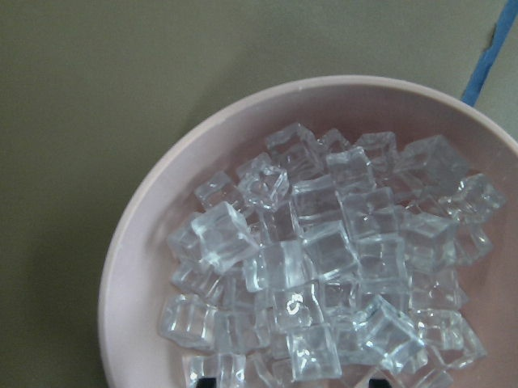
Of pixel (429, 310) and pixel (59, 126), pixel (59, 126) is lower.
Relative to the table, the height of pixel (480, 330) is 5.7 cm.
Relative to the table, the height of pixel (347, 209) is 6.2 cm.
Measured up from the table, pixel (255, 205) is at 5.8 cm.
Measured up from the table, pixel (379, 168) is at 5.7 cm.
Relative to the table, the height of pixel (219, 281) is 5.0 cm.
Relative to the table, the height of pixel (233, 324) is 5.0 cm.
